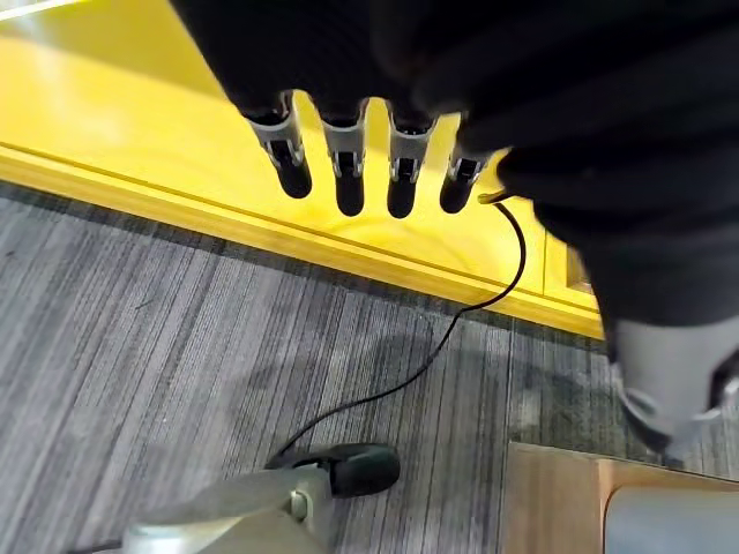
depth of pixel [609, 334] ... 7.6 centimetres
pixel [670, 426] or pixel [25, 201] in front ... Pixel [670, 426]
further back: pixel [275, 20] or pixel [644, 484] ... Pixel [644, 484]
